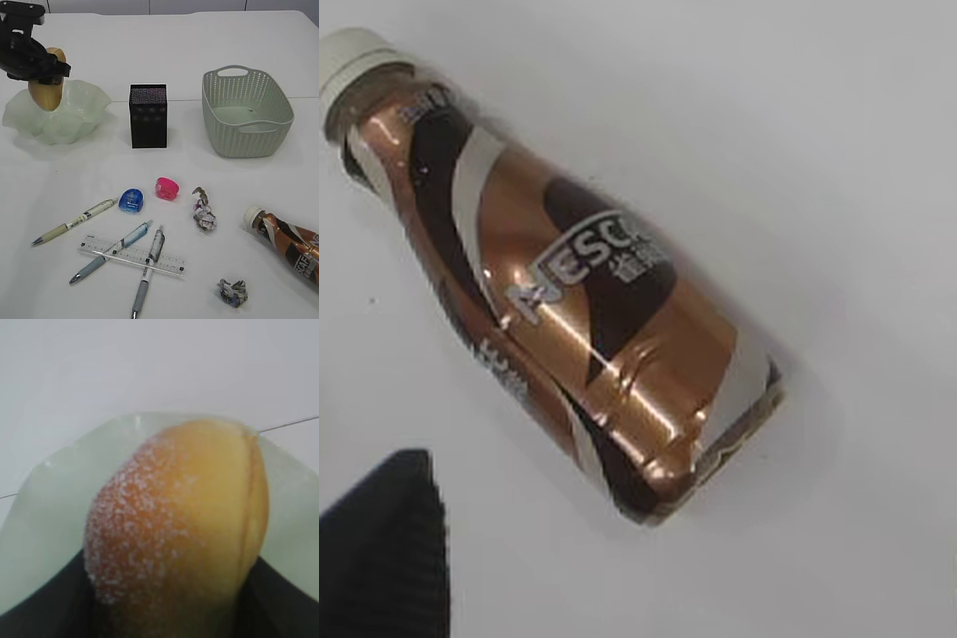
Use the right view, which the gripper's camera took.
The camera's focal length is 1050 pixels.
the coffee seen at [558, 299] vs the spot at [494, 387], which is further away the spot at [494, 387]
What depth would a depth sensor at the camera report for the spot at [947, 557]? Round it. approximately 12 in
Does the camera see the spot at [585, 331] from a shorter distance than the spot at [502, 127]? yes
